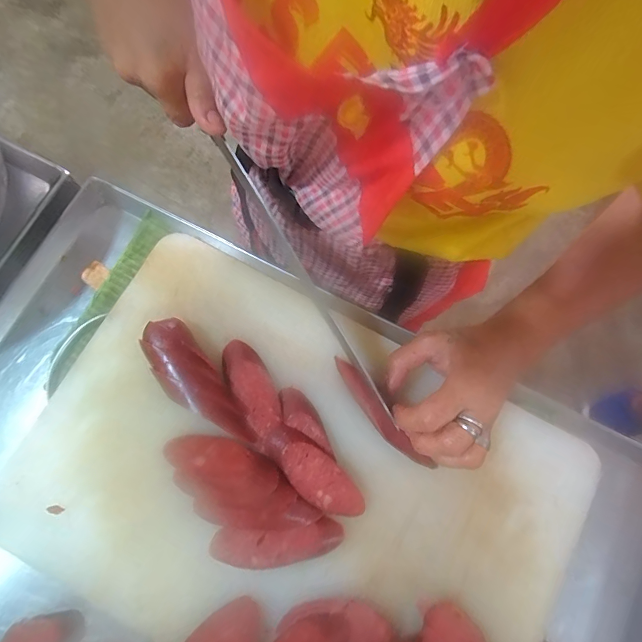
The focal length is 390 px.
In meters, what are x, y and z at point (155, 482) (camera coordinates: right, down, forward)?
(-0.139, 0.136, 0.330)

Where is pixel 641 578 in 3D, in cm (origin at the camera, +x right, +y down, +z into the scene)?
(33.5, 26.9, 41.1)

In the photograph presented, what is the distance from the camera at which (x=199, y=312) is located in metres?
0.359

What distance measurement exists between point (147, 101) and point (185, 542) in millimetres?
1788

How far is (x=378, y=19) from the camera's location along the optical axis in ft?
0.571

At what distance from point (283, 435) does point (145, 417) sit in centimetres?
12.6

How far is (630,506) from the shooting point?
454 millimetres

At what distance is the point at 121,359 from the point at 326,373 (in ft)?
0.592

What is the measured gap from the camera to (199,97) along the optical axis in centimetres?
26.3

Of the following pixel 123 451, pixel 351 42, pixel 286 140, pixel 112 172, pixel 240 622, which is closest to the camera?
pixel 351 42

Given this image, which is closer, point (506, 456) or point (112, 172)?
point (506, 456)

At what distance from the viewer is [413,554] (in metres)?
0.313

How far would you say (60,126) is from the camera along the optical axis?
4.731ft

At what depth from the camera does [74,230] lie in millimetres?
390

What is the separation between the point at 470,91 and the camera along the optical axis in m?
0.165

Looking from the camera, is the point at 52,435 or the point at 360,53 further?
the point at 52,435

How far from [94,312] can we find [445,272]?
1.137ft

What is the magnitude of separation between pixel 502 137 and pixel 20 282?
0.411 meters

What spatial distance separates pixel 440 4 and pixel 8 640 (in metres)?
0.504

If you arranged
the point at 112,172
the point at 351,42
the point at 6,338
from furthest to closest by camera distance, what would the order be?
the point at 112,172 > the point at 6,338 > the point at 351,42

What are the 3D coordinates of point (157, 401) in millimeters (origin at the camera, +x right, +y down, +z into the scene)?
(-144, 71, 346)

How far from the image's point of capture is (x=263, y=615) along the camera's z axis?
0.299 meters

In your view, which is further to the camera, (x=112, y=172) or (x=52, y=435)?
(x=112, y=172)
